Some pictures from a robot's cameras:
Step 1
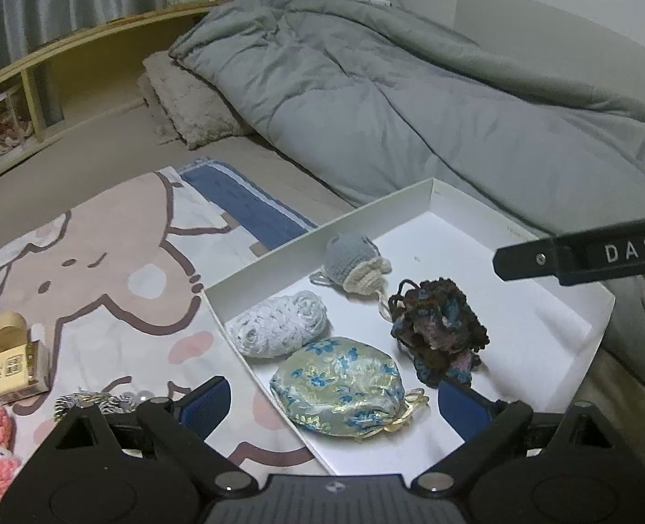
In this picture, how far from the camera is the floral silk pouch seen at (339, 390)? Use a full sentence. The picture puts the floral silk pouch seen at (339, 390) at a depth of 224 mm.
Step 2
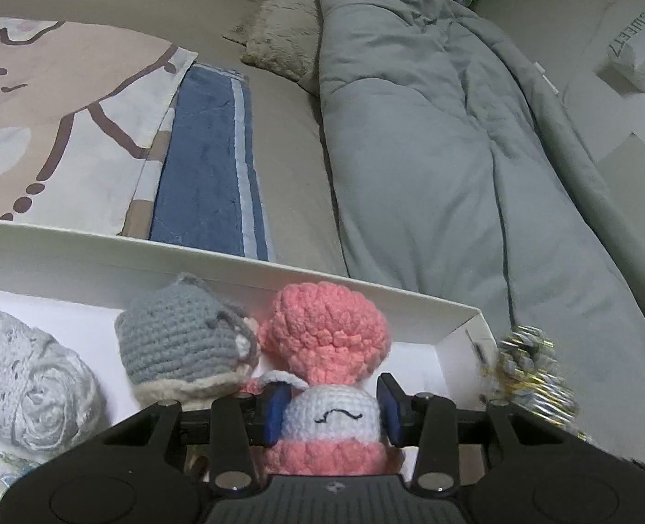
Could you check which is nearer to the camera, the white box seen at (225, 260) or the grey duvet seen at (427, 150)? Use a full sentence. Between the white box seen at (225, 260) and the grey duvet seen at (427, 150), the one more in the foreground is the white box.
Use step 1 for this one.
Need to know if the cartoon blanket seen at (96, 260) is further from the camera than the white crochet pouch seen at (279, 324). Yes
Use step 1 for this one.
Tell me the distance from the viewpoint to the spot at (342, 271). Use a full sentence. The spot at (342, 271) sits 311 mm from the camera.
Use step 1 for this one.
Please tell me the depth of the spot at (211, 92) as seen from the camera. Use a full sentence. Relative to the camera, the spot at (211, 92) sits at a depth of 679 mm.
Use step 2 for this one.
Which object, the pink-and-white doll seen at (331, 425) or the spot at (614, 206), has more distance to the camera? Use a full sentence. Between the pink-and-white doll seen at (331, 425) and the spot at (614, 206), the greater distance from the camera belongs to the spot at (614, 206).
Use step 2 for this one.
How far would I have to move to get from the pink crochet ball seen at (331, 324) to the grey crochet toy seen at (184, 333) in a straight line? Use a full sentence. The distance separating the pink crochet ball seen at (331, 324) and the grey crochet toy seen at (184, 333) is roughly 58 mm.
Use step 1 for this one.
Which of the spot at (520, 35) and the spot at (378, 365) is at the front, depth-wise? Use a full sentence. Comparing the spot at (520, 35) with the spot at (378, 365), the nearer to the camera is the spot at (378, 365).
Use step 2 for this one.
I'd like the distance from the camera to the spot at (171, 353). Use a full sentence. Measured from the camera, the spot at (171, 353) is 113 mm away.
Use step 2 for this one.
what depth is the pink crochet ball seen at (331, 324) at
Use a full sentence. The pink crochet ball seen at (331, 324) lies at roughly 136 mm from the camera.
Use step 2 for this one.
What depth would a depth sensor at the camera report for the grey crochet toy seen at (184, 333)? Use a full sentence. The grey crochet toy seen at (184, 333) has a depth from the camera of 117 mm.
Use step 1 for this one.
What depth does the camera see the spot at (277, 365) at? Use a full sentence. In camera coordinates, the spot at (277, 365) has a depth of 274 mm.
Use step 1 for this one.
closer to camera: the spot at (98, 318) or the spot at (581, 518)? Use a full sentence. For the spot at (98, 318) versus the spot at (581, 518), closer to the camera is the spot at (581, 518).
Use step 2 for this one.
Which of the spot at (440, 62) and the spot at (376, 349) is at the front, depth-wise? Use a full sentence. Looking at the spot at (440, 62) and the spot at (376, 349), what sits nearer the lens is the spot at (376, 349).
